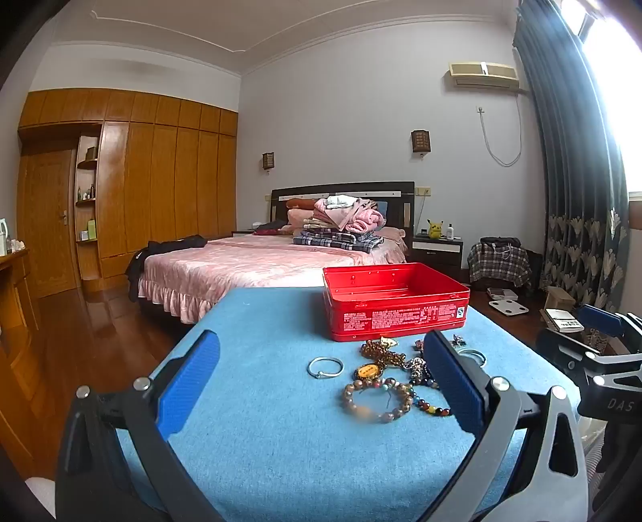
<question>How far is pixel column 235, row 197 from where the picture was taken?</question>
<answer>About 3.82 metres</answer>
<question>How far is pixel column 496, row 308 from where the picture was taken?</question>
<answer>About 1.57 metres</answer>
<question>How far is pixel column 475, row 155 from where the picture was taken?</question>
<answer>About 2.01 metres</answer>
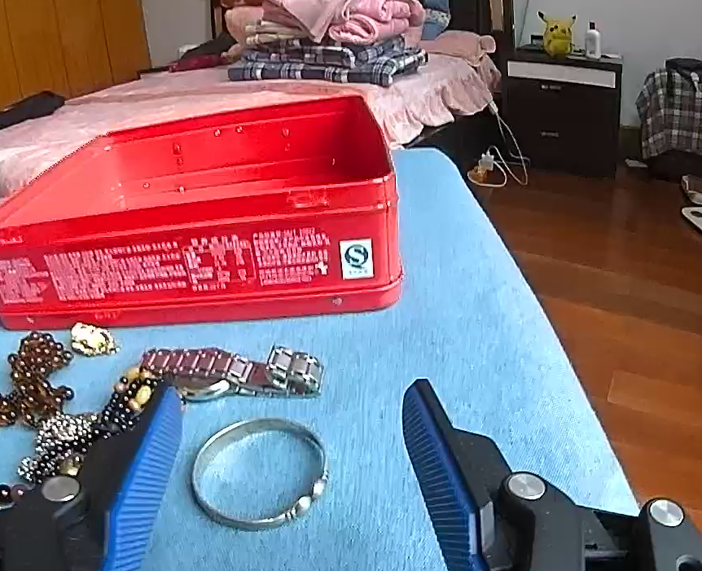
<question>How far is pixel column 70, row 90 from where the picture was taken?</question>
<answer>About 2.94 metres</answer>
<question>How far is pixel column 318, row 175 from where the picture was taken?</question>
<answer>About 0.44 metres</answer>
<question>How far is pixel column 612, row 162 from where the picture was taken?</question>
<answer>About 1.76 metres</answer>
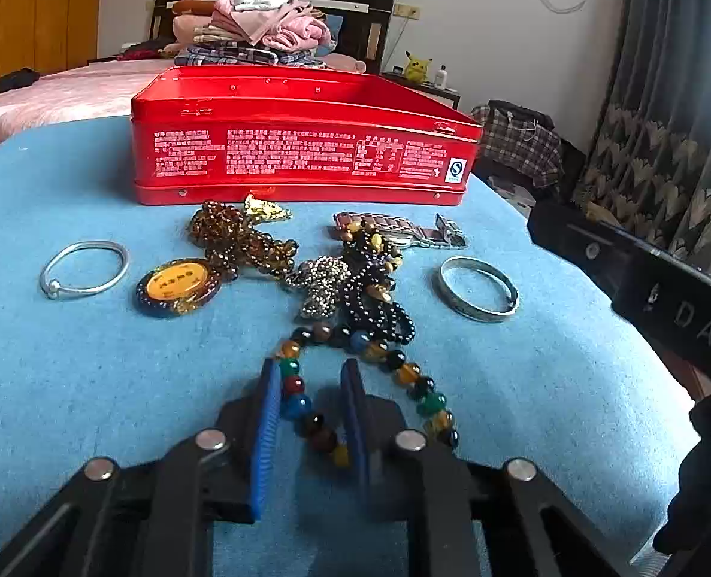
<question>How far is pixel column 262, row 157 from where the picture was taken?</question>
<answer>About 0.21 metres</answer>
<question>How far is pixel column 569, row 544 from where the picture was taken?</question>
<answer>About 0.05 metres</answer>
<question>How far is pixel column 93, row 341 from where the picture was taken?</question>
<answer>About 0.11 metres</answer>
